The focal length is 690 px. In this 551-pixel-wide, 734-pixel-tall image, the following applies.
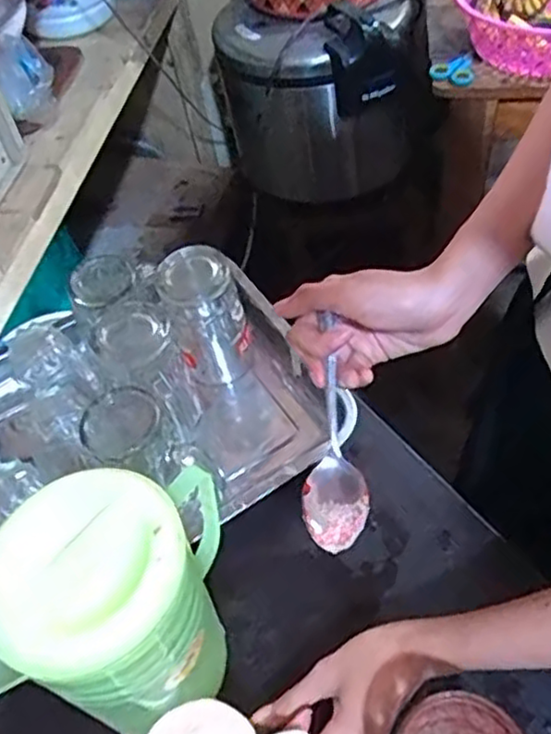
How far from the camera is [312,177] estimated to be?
1328 millimetres

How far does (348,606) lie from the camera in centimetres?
55.5

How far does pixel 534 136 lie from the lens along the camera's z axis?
43.3cm

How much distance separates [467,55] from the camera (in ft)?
3.038

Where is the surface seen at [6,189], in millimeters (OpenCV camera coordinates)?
(-371, -247, 951)

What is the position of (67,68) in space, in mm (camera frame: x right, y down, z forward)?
(-333, -477, 1077)

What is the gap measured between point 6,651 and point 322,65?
103.6cm

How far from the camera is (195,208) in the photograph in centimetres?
161.3

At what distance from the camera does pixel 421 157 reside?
130.0 centimetres

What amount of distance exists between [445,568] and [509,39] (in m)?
0.705

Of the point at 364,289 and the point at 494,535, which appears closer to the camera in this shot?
the point at 364,289

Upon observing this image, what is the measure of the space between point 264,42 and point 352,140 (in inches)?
9.26

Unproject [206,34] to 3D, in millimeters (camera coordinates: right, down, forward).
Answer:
(-159, -764, 1525)

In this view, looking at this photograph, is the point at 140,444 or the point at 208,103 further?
the point at 208,103

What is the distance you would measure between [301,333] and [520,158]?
0.183 meters

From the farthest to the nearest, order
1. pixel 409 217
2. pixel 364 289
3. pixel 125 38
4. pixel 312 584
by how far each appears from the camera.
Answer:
pixel 409 217, pixel 125 38, pixel 312 584, pixel 364 289

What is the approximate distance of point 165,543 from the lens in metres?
0.389

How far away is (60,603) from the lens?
382 millimetres

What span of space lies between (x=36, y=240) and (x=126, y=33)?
0.492 metres

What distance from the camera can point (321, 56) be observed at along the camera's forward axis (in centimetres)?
113.8

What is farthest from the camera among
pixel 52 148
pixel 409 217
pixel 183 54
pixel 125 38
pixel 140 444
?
pixel 183 54

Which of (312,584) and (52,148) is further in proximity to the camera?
(52,148)

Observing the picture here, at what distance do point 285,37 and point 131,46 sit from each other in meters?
0.279
